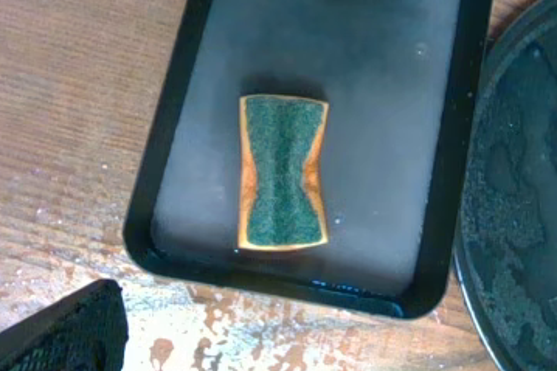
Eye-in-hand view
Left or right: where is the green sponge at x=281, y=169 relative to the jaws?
left
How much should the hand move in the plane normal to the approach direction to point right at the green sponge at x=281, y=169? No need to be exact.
4 centimeters to the left, 8 centimeters down
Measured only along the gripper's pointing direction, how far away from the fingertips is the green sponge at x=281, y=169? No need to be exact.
roughly 19 centimeters
